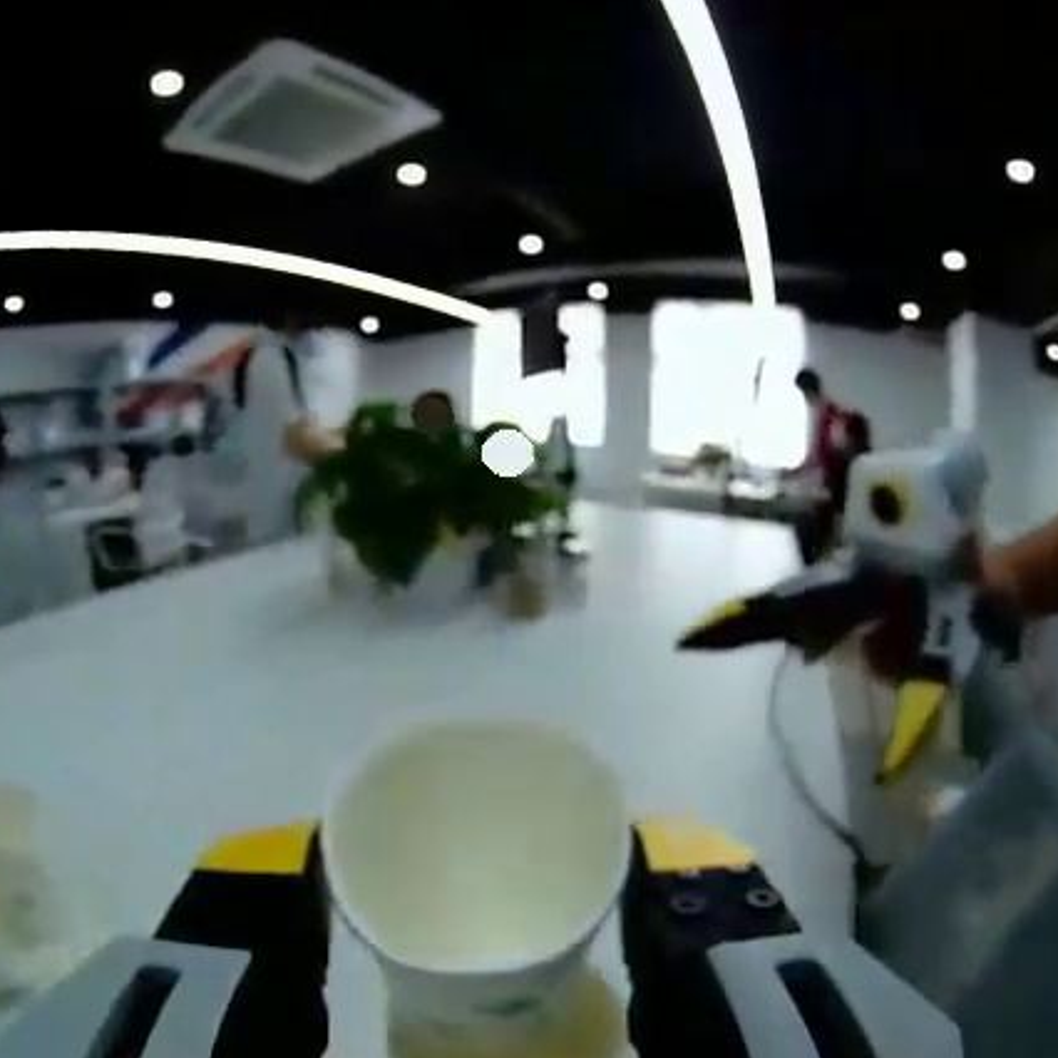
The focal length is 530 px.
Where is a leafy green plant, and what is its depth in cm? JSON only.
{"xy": [398, 488], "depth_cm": 64.8}
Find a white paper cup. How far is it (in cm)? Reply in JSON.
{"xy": [475, 840], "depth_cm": 9.8}
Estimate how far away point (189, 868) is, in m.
0.29
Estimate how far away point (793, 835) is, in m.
0.30
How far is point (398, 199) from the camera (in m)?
3.09
